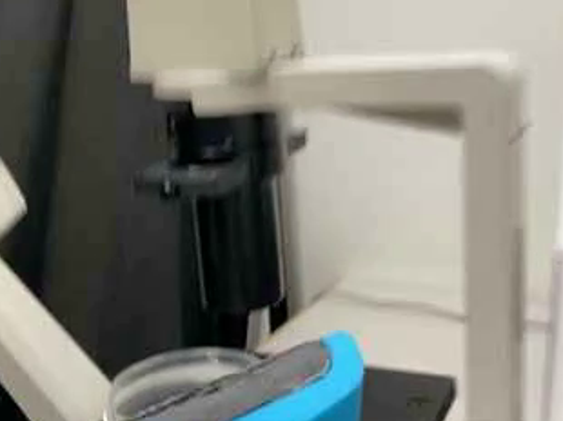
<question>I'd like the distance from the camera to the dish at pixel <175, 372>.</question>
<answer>50.0 cm or so.</answer>
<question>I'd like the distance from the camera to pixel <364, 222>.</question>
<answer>114.6 cm or so.</answer>
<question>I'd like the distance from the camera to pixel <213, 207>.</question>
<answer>41.0 cm or so.</answer>
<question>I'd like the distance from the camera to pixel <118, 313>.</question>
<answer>112.1 cm or so.</answer>
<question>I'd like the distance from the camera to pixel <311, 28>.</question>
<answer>122.7 cm or so.</answer>
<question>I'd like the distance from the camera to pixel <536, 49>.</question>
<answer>106.9 cm or so.</answer>
